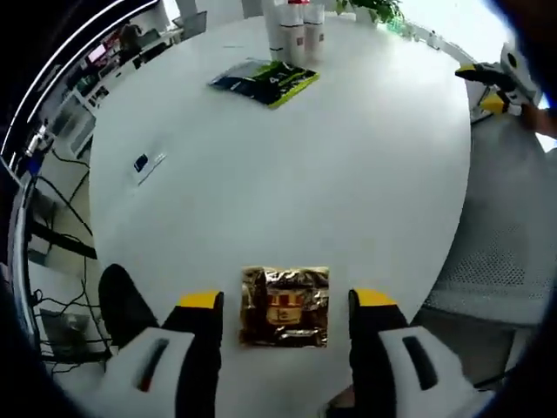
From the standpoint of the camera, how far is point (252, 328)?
106 mm

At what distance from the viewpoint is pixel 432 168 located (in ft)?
0.51

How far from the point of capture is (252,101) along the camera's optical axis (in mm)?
200

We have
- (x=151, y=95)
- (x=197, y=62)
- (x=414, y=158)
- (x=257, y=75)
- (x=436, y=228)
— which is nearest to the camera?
(x=436, y=228)

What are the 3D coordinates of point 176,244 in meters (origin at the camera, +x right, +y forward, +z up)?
(-0.088, 0.134, -0.030)

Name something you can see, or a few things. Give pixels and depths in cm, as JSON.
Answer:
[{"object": "flat gold-brown sachet", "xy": [285, 306], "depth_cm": 11.1}]

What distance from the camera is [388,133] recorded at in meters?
0.17

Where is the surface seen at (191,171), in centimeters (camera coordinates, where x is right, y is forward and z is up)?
(-8.8, 16.2, 3.7)

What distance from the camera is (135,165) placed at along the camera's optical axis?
171mm

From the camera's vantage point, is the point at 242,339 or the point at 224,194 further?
the point at 224,194

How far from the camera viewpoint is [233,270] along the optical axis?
0.13 meters

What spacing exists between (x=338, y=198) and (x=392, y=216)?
5.2 cm

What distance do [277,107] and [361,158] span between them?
0.372ft

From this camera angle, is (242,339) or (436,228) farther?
(436,228)

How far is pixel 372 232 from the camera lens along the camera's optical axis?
13.2 cm

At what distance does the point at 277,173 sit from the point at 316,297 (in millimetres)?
103

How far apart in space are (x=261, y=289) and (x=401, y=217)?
0.424 ft

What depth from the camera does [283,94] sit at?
19.9cm
